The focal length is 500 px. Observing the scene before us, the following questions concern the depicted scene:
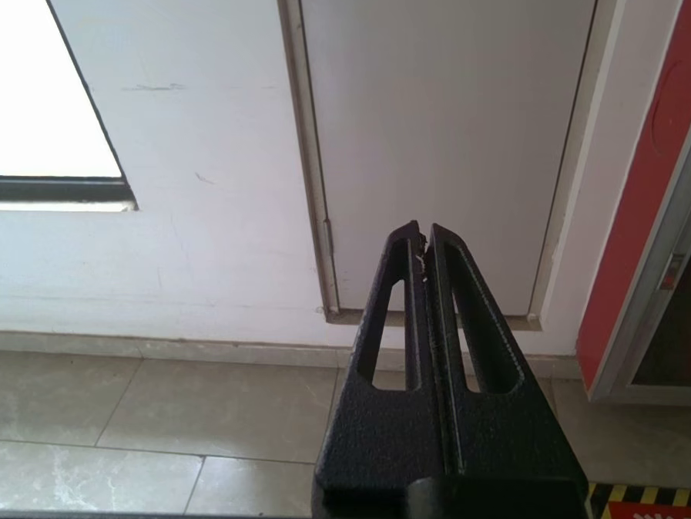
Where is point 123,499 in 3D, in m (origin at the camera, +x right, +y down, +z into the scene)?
(-0.525, 0.571, 1.228)

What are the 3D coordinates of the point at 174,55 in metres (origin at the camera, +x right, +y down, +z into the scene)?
(-0.313, -0.378, 0.952)

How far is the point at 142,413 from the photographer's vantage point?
1.404m

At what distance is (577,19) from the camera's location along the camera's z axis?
2.710 feet

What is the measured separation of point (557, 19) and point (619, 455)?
3.281 feet

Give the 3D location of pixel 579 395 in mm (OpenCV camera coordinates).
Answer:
(629, 363, 1301)

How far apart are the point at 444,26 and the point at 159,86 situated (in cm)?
55.0

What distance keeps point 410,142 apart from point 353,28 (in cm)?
24.0

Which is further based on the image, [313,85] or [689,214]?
[313,85]

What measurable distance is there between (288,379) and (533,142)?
35.81 inches

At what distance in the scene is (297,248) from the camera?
1.203m

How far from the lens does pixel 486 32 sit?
863mm

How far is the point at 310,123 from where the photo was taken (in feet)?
3.370

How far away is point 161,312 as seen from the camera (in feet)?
4.680

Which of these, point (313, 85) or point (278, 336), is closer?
point (313, 85)

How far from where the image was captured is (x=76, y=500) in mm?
1240

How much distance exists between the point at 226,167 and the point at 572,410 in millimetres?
1048

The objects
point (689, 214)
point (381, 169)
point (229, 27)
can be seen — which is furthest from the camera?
point (381, 169)

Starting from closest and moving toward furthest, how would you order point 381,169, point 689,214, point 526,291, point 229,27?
point 689,214 < point 229,27 < point 381,169 < point 526,291

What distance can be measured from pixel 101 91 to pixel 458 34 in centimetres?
69.8

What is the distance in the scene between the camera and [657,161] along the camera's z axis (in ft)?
2.698

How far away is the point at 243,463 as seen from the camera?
49.66 inches

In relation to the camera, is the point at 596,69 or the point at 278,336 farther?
the point at 278,336
